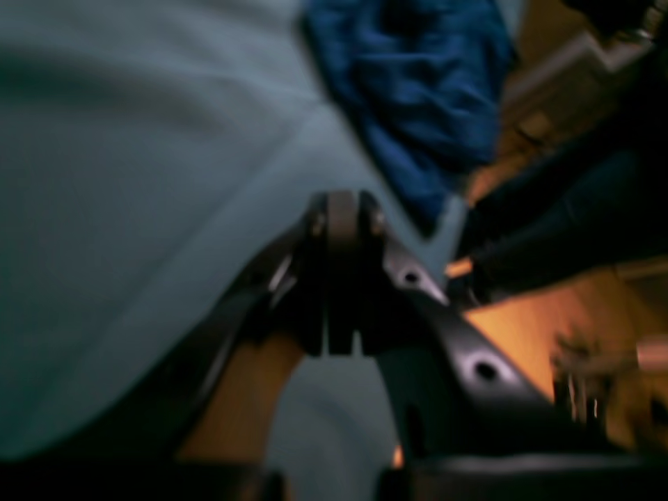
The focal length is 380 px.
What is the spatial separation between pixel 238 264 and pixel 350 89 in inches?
6.81

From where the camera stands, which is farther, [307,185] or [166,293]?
[307,185]

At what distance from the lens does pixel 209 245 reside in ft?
0.667

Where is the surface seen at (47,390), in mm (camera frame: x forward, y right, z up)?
(148, -111, -54)

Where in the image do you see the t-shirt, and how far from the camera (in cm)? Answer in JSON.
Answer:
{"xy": [412, 91], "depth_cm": 31.6}

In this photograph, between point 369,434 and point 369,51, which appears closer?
point 369,434

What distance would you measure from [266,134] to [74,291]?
143mm

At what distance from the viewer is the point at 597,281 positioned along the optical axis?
2.526 meters

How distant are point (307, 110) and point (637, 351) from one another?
6.909 ft

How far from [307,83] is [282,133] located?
0.057m

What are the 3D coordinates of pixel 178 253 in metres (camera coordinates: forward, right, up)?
(0.192, -0.078, -0.002)

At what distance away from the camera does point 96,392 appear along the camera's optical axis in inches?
6.13

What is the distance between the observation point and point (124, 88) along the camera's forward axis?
206mm

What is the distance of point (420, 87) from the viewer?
325 mm

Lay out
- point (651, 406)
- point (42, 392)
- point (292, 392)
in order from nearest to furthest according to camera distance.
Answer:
point (42, 392)
point (292, 392)
point (651, 406)

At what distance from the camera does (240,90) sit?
24.8 centimetres

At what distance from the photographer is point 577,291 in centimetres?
231.1

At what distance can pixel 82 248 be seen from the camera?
170 millimetres
